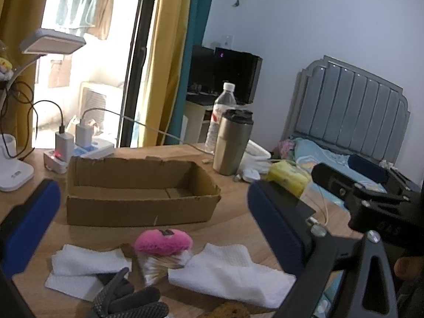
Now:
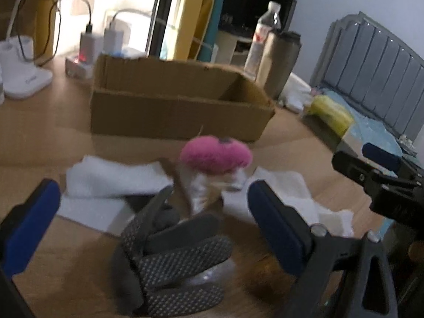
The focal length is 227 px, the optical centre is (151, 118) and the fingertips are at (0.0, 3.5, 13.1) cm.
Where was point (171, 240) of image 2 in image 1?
[126, 304]
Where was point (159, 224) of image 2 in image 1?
[119, 294]
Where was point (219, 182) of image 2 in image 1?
[166, 262]
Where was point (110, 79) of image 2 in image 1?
[81, 178]
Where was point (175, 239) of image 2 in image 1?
[128, 304]
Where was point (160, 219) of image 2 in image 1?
[119, 291]
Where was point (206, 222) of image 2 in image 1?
[148, 293]
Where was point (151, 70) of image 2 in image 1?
[114, 169]
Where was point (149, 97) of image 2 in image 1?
[109, 202]
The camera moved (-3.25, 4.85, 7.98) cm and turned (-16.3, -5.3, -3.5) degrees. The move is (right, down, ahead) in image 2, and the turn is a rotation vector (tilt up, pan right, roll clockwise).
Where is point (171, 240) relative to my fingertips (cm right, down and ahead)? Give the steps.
Match in image 1: (126, 304)
Lens distortion: too large to triangulate
Depth ≈ 13.6 cm
Right of the camera ≈ 1.3 cm
Down from the camera ≈ 8.1 cm
Offset = (right, down, depth) - fingertips = (1.3, 8.1, 13.6) - (0.0, 3.5, 13.1) = (1.3, 4.6, 0.5) cm
Would the fingertips close on that exact spot? no
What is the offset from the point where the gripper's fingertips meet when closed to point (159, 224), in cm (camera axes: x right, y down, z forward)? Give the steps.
Match in image 1: (119, 294)
Lens distortion: too large to triangulate
Depth ≈ 15.3 cm
Right of the camera ≈ 0.6 cm
Down from the camera ≈ 7.8 cm
Offset = (right, down, depth) - fingertips = (0.6, 7.8, 15.3) - (0.0, 3.5, 13.1) = (0.6, 4.3, 2.2) cm
Would the fingertips close on that exact spot? no
